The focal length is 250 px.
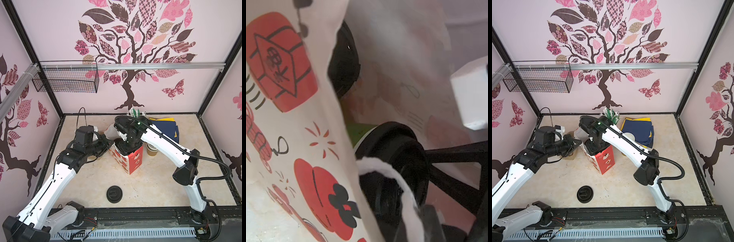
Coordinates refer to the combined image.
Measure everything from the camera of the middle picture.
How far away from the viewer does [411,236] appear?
0.266 feet

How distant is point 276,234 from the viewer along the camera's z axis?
36.0cm

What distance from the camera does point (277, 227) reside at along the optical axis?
360 mm

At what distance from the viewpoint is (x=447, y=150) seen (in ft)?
0.67

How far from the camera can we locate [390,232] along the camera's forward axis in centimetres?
16.2

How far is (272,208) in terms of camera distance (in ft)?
1.16

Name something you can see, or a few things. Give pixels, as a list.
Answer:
- white cord handle (376, 166)

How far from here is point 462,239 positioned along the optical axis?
4.86 inches
